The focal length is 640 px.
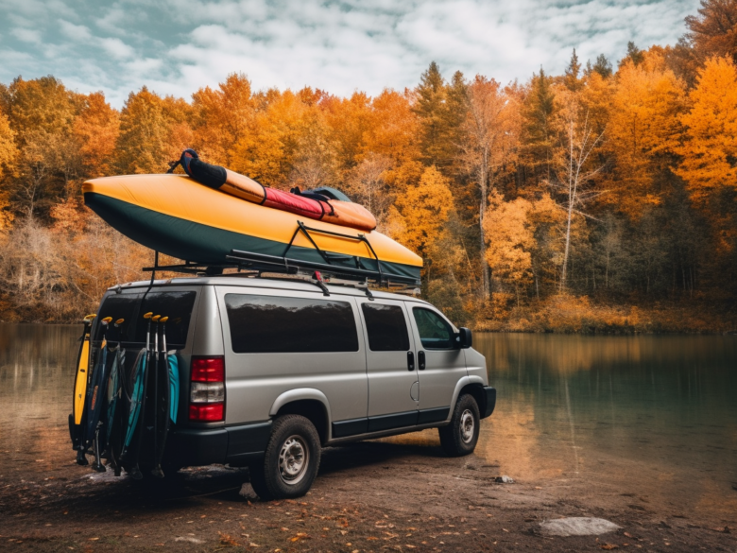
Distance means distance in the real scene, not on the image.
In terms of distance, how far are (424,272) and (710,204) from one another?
18.3 meters

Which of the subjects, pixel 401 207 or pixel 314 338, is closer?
pixel 314 338

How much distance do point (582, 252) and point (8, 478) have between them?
40.9m

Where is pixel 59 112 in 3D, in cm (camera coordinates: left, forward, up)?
(3540, 7107, 1872)

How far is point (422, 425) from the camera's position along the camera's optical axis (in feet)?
24.5

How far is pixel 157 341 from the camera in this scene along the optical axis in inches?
204

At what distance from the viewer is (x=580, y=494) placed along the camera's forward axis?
20.7ft

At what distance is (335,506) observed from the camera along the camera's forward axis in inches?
219

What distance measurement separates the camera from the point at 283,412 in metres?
5.76

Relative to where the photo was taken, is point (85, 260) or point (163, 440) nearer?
point (163, 440)

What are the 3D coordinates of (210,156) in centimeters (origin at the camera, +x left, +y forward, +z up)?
(1334, 5305, 1011)

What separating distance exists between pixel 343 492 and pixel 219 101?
5396cm

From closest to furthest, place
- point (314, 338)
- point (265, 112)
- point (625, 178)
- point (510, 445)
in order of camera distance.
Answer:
point (314, 338), point (510, 445), point (625, 178), point (265, 112)

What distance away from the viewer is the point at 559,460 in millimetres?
7879

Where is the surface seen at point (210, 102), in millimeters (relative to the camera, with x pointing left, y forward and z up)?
(14104, 56100, 15489)

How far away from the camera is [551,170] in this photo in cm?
4903

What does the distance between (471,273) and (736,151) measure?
694 inches

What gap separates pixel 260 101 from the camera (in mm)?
72139

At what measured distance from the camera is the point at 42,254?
48.1 metres

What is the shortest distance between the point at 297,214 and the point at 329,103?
71813mm

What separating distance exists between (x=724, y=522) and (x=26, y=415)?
10046 millimetres

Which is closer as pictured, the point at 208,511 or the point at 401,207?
the point at 208,511

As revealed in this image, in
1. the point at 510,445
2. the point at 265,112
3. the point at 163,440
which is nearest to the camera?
the point at 163,440
